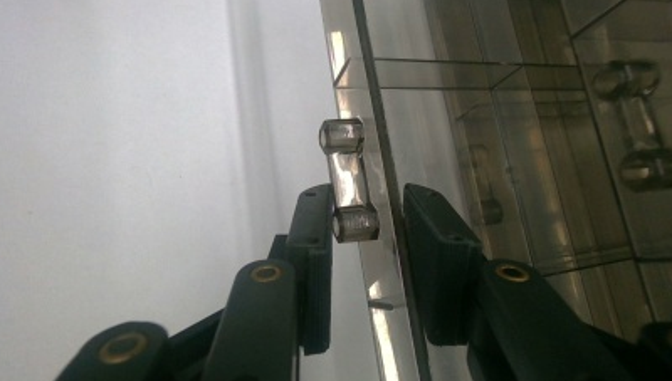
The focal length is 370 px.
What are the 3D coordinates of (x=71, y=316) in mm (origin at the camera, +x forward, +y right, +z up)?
(128, -95, -45)

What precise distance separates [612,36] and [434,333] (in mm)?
100

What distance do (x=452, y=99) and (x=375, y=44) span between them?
48 mm

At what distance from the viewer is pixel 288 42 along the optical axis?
17.5 centimetres

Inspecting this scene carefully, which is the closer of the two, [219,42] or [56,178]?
[56,178]

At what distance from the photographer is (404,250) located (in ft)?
0.288

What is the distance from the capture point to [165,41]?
16.0 cm

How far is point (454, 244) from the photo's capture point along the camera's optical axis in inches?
2.78

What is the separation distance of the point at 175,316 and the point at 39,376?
0.151ft

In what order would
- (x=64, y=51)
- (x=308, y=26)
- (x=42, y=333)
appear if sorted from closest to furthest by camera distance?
1. (x=42, y=333)
2. (x=64, y=51)
3. (x=308, y=26)

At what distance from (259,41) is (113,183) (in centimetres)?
9.0

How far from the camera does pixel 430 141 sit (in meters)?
0.182

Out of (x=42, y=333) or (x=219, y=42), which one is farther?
(x=219, y=42)

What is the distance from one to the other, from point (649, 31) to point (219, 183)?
148 mm

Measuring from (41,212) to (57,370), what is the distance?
5.7cm

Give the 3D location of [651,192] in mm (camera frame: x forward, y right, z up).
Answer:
(99, 85, 0)

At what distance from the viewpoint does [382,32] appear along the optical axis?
189 millimetres

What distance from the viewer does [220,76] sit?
16.3 cm

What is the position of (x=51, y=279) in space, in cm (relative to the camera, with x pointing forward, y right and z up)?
(12.9, -10.3, -3.2)

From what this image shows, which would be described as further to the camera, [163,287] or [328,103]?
[328,103]

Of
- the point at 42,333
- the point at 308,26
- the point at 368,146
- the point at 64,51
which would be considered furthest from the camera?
the point at 308,26

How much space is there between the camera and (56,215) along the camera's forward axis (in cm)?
13.4

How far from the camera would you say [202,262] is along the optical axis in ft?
0.471
